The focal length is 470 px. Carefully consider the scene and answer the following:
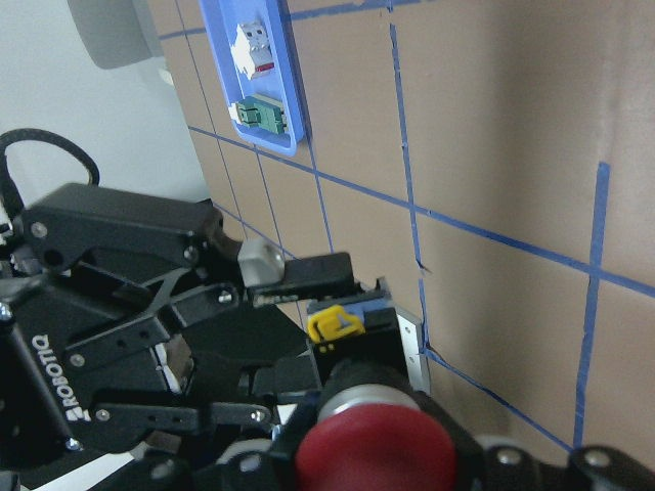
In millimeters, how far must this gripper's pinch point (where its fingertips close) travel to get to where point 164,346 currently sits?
76

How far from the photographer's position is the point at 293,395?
7.25 inches

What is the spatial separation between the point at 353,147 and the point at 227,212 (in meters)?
0.80

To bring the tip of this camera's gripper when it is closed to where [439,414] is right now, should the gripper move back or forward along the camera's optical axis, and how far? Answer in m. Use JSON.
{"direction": "back", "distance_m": 0.030}

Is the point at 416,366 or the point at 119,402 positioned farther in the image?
the point at 416,366

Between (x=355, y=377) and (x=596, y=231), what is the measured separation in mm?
341

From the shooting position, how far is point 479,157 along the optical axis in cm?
47.6

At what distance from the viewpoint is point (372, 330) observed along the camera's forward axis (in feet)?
0.53

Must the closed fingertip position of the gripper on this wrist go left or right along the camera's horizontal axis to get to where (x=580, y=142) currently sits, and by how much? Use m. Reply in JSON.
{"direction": "right", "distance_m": 0.188}

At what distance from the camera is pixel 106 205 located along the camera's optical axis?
15.7 centimetres

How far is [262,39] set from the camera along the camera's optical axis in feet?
2.42

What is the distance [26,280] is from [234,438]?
0.321 feet

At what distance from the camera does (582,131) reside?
375 mm

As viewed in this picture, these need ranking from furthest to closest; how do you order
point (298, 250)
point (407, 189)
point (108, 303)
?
1. point (298, 250)
2. point (407, 189)
3. point (108, 303)

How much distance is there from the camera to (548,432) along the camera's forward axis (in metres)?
0.56

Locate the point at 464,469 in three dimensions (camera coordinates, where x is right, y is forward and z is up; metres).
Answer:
(0.030, 0.109, -0.052)

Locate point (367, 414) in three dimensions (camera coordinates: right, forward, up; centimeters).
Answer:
(0.8, 11.2, -4.1)

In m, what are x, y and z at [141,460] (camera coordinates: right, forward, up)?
(-0.045, 0.110, -0.051)

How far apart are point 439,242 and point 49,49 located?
1922 millimetres

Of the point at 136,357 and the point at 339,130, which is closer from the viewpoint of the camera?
the point at 136,357

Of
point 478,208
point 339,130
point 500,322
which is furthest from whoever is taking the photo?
point 339,130

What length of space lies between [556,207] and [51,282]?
0.40 m

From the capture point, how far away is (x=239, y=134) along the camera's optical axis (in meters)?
0.95

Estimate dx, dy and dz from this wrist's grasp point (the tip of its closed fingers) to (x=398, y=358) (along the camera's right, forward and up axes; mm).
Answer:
(12, 7, 19)

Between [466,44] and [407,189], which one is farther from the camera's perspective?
[407,189]

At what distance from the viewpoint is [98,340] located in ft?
0.54

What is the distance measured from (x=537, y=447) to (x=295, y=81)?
60.7 cm
